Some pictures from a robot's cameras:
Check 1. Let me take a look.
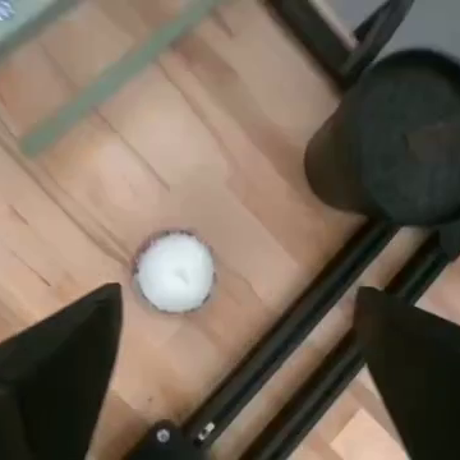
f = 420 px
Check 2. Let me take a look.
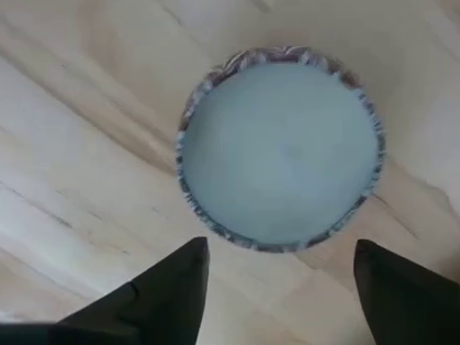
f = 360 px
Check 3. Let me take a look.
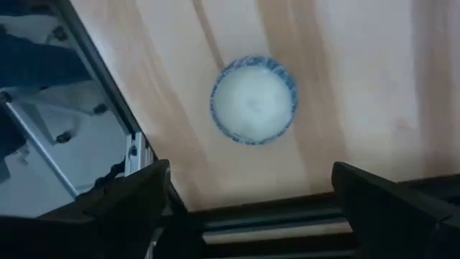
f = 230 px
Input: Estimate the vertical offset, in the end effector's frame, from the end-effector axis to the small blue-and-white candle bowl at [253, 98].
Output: up: 1.5 centimetres
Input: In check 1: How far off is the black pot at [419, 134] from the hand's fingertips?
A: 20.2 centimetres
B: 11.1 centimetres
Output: A
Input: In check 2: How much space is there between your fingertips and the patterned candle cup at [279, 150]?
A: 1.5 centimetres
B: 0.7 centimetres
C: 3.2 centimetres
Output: C
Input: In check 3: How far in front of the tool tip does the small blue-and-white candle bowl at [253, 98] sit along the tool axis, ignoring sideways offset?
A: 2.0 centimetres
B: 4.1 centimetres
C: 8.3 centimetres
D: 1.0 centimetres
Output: C
